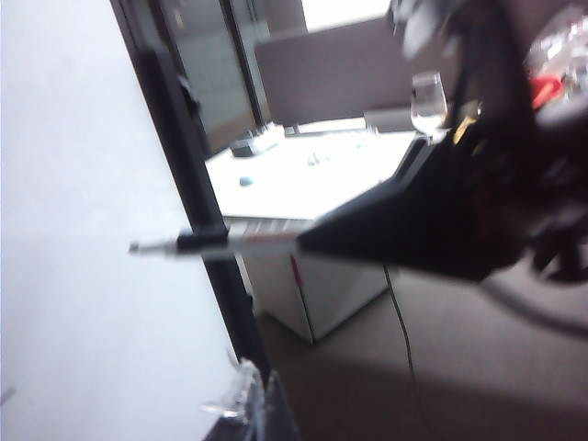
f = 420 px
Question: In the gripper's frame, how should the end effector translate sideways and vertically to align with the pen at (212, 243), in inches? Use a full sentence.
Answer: To center the pen at (212, 243) on the tool axis, the gripper moves 1.5 inches to the left and 1.4 inches down.

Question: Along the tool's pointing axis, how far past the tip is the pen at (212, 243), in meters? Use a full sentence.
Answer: Along the gripper's pointing direction, the pen at (212, 243) lies ahead of the fingertips by 0.119 meters.

